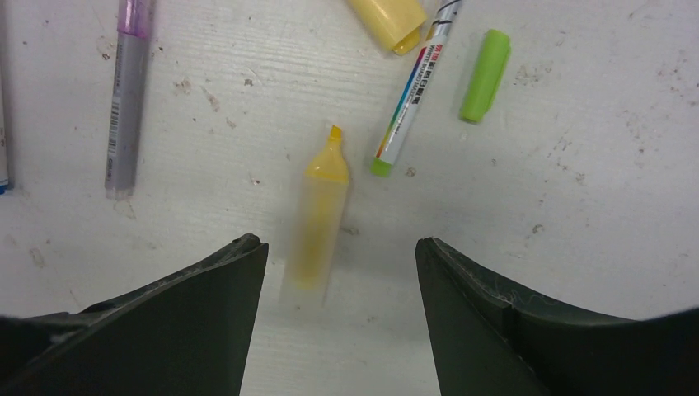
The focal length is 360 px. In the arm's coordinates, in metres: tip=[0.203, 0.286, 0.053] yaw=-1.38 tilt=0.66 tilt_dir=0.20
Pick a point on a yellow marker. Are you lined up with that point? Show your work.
Yellow marker: pixel (326, 175)
Spot straight below the gripper: (341, 218)
Error right in the image ≈ -0.007 m
Error up in the image ≈ 0.023 m
Image right, in the arm's axes = (cos(yaw), sin(yaw)) = (cos(-1.38), sin(-1.38)) = (0.190, -0.982)
Image up, in the arm's axes = (-sin(yaw), cos(yaw)) = (0.982, 0.190)
Move = error right · image right + error up · image up = -0.007 · (0.190, -0.982) + 0.023 · (0.982, 0.190) = (0.021, 0.011) m
Target = tip + move = (0.203, 0.286) + (0.021, 0.011) = (0.224, 0.297) m
Length of the move = √(0.021² + 0.011²) = 0.024 m
Lined up (within 0.02 m)? 0.024 ≥ 0.02, so no
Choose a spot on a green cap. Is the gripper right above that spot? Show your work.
Green cap: pixel (494, 57)
Spot straight below the gripper: (341, 218)
Error right in the image ≈ 0.073 m
Error up in the image ≈ 0.079 m
Image right, in the arm's axes = (cos(yaw), sin(yaw)) = (cos(-1.38), sin(-1.38)) = (0.190, -0.982)
Image up, in the arm's axes = (-sin(yaw), cos(yaw)) = (0.982, 0.190)
Move = error right · image right + error up · image up = 0.073 · (0.190, -0.982) + 0.079 · (0.982, 0.190) = (0.091, -0.057) m
Target = tip + move = (0.203, 0.286) + (0.091, -0.057) = (0.294, 0.229) m
Length of the move = √(0.091² + (-0.057)²) = 0.107 m
Lined up (within 0.02 m)? 0.107 ≥ 0.02, so no
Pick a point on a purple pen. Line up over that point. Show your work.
Purple pen: pixel (132, 39)
Spot straight below the gripper: (341, 218)
Error right in the image ≈ -0.096 m
Error up in the image ≈ 0.086 m
Image right, in the arm's axes = (cos(yaw), sin(yaw)) = (cos(-1.38), sin(-1.38)) = (0.190, -0.982)
Image up, in the arm's axes = (-sin(yaw), cos(yaw)) = (0.982, 0.190)
Move = error right · image right + error up · image up = -0.096 · (0.190, -0.982) + 0.086 · (0.982, 0.190) = (0.066, 0.111) m
Target = tip + move = (0.203, 0.286) + (0.066, 0.111) = (0.269, 0.397) m
Length of the move = √(0.066² + 0.111²) = 0.129 m
Lined up to begin with (within 0.02 m)? 0.129 ≥ 0.02, so no
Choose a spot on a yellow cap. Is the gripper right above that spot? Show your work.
Yellow cap: pixel (391, 18)
Spot straight below the gripper: (341, 218)
Error right in the image ≈ 0.023 m
Error up in the image ≈ 0.092 m
Image right, in the arm's axes = (cos(yaw), sin(yaw)) = (cos(-1.38), sin(-1.38)) = (0.190, -0.982)
Image up, in the arm's axes = (-sin(yaw), cos(yaw)) = (0.982, 0.190)
Move = error right · image right + error up · image up = 0.023 · (0.190, -0.982) + 0.092 · (0.982, 0.190) = (0.095, -0.005) m
Target = tip + move = (0.203, 0.286) + (0.095, -0.005) = (0.298, 0.281) m
Length of the move = √(0.095² + (-0.005)²) = 0.095 m
Lined up (within 0.02 m)? 0.095 ≥ 0.02, so no
